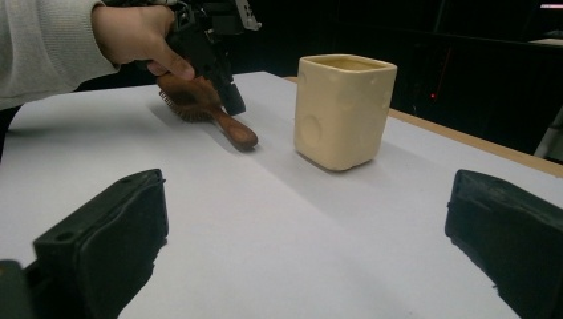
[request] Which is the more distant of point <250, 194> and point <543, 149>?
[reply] point <543, 149>
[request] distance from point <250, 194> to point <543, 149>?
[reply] 63.4 in
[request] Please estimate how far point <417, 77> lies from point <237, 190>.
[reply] 72.8 in
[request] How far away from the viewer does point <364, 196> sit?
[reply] 11.0 in
